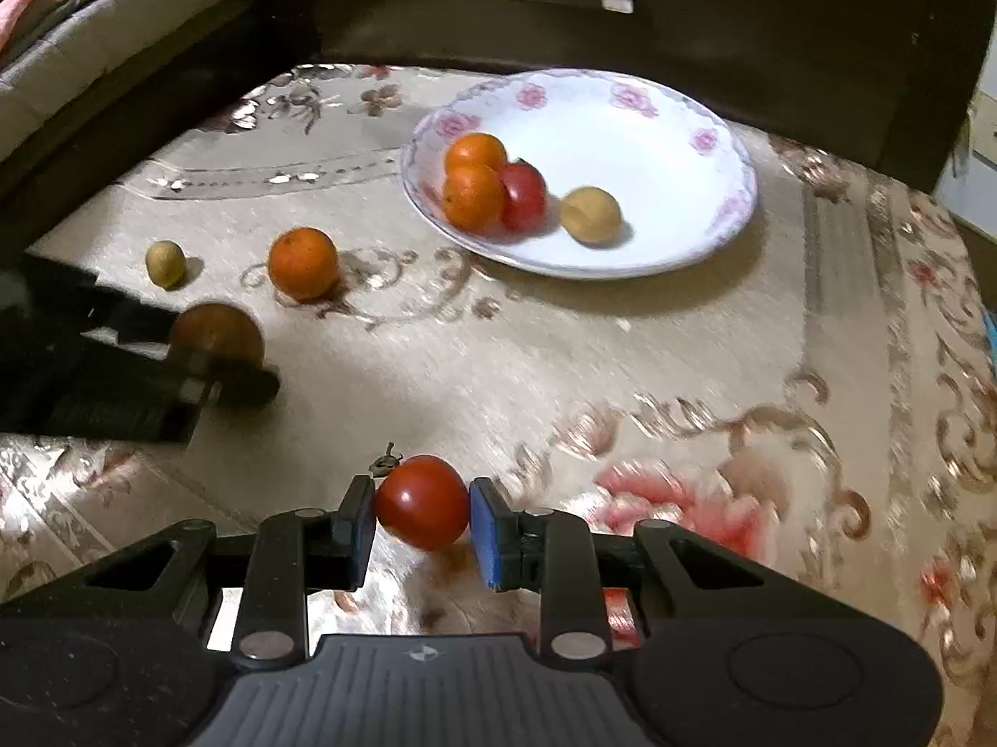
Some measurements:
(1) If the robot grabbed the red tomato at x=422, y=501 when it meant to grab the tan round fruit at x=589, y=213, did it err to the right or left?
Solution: left
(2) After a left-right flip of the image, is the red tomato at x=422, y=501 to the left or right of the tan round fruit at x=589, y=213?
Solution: right
